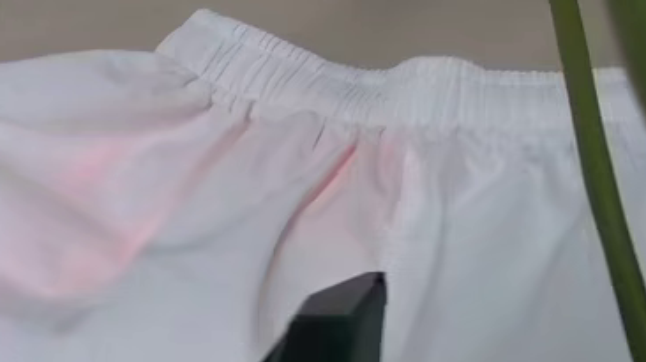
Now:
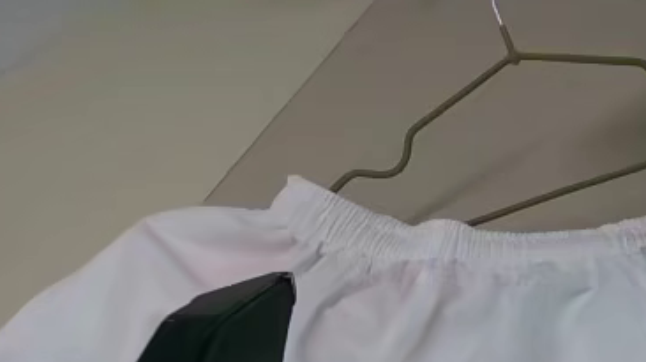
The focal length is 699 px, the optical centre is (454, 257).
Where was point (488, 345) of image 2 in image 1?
[538, 273]
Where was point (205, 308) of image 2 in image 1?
on the gripper
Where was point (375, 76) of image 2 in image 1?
out of view
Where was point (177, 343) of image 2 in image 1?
on the gripper
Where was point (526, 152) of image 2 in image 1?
out of view
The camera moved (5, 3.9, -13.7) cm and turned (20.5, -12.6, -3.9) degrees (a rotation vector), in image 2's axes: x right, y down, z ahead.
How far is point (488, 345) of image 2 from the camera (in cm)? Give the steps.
In image 1: (538, 273)
Lens distortion: small
Corrected for the turn = (538, 273) rotated by (-20.5, 12.6, 3.9) degrees = (705, 559)
Parallax in x = 705 − 488 = 217 px
Pixels from centre = 705 − 454 = 251 px
Depth = (focal length × move right − pixels from centre × move ahead) ÷ parallax = (699 × 5 − 251 × (-13.7)) ÷ 217 = (3495 − (-3438.7)) ÷ 217 = 6933.7 ÷ 217 = 32.0 cm
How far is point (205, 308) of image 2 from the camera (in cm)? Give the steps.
In image 1: it moves with the camera, so can't triangulate
Depth by eye ≈ 8.2 cm
